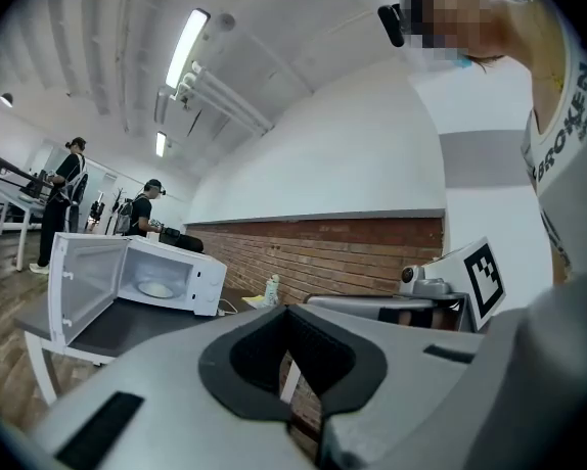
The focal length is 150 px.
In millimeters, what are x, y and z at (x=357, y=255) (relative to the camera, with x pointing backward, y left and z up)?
(-865, -370, -122)

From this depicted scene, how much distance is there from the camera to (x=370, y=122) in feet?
2.81

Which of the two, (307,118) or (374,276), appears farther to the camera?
(307,118)

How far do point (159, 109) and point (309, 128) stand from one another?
2.58 m

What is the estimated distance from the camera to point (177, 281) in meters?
0.74

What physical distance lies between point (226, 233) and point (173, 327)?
5.709 feet

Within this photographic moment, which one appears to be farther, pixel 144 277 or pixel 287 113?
pixel 287 113

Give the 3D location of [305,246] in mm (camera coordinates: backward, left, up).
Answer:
(-1122, -86, -86)

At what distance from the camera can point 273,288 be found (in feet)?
3.47

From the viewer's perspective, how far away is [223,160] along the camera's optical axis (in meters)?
3.09

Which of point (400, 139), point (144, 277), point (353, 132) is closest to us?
point (144, 277)

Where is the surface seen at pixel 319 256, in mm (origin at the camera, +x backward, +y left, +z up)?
(-1022, -174, -147)

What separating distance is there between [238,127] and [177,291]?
2828 millimetres

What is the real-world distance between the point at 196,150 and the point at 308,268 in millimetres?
3991

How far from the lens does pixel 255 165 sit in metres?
1.82

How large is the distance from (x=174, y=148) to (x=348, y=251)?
15.472 ft

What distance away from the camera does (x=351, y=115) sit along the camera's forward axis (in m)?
0.99

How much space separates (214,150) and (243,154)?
4.813ft

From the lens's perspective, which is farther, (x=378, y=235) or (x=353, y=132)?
(x=353, y=132)

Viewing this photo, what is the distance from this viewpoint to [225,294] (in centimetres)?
102.0

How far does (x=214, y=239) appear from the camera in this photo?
2297mm

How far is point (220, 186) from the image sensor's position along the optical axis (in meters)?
2.53

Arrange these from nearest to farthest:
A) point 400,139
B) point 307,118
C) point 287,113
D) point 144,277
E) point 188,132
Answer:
point 144,277
point 400,139
point 307,118
point 287,113
point 188,132
